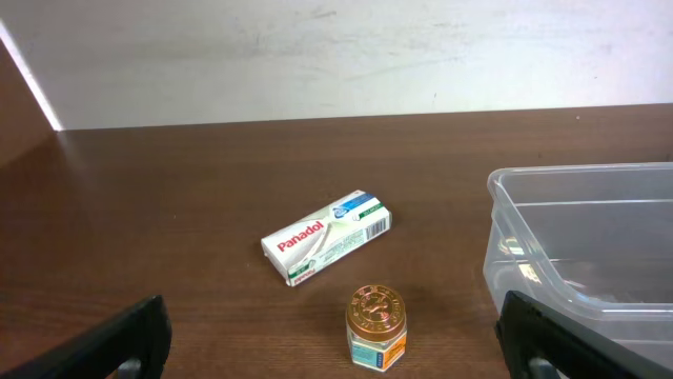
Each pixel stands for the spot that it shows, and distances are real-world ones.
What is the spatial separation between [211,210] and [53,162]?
0.34 metres

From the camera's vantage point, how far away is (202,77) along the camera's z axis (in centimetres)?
58.6

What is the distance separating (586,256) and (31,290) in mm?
522

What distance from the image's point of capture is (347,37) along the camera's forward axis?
1.800 feet

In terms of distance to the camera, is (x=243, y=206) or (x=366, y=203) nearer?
(x=366, y=203)

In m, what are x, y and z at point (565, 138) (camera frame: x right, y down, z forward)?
(0.344, -0.079, 0.512)

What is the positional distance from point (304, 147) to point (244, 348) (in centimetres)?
32.9

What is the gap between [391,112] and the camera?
617 millimetres

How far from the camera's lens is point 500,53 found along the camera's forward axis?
1.826ft

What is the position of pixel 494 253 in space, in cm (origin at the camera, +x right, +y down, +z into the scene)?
(12.8, 5.1, 27.7)

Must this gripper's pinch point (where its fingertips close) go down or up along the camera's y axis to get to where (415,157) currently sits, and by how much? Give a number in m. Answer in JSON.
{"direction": "up", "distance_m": 0.081}

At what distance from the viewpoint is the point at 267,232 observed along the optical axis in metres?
0.37

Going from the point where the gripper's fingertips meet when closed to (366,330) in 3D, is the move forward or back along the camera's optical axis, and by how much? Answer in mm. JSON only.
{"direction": "forward", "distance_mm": 122}

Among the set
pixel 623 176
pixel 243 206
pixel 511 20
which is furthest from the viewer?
pixel 511 20

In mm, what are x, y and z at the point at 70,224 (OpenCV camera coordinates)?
(-320, 41, 404)

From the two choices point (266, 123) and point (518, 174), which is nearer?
point (518, 174)

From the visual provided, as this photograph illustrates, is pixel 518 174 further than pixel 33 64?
No

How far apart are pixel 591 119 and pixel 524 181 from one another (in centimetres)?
41.6

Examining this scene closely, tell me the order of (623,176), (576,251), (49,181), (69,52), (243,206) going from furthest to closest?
1. (69,52)
2. (49,181)
3. (243,206)
4. (576,251)
5. (623,176)

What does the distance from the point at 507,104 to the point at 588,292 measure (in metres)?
0.41

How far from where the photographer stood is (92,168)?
0.52 metres

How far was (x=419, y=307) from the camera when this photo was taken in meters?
0.28

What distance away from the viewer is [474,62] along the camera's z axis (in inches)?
22.28

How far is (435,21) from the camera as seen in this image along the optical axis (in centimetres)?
53.3

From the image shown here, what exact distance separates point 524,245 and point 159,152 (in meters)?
0.54

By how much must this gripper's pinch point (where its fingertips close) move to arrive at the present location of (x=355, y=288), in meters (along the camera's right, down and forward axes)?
(0.017, 0.054, 0.209)

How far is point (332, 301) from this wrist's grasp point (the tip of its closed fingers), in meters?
0.21
